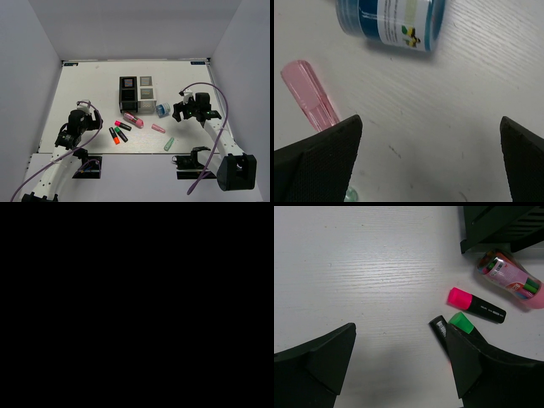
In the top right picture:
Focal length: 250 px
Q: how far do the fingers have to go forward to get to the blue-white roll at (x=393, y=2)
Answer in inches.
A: The along-axis distance from the fingertips to the blue-white roll at (x=393, y=2) works out to 2.8 in.
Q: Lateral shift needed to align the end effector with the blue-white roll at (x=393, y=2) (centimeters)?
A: Relative to the jaws, the side-to-side position of the blue-white roll at (x=393, y=2) is 2.6 cm left.
